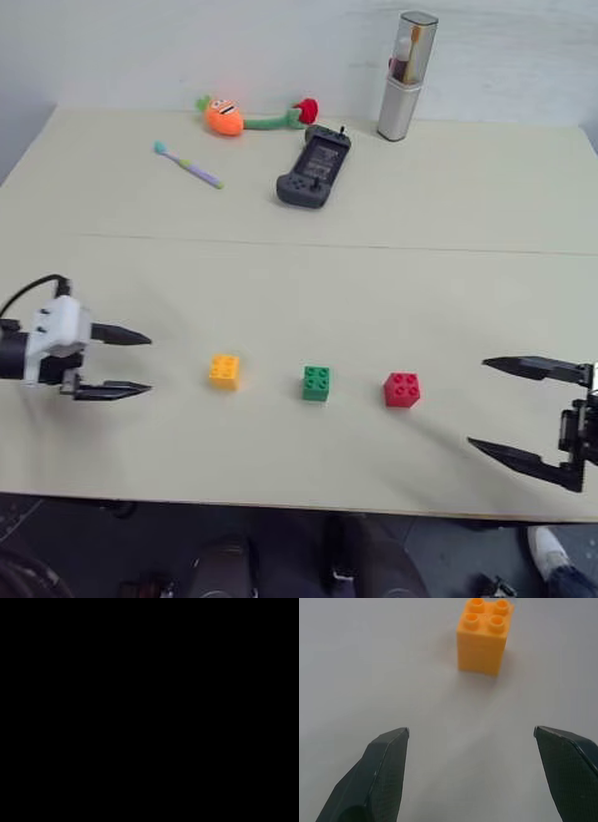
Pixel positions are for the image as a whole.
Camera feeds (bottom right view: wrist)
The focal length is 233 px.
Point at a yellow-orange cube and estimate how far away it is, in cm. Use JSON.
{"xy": [483, 634], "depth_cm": 14.2}
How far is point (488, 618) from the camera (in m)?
0.149
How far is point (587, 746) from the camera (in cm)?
7.1
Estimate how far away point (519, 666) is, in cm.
16.9
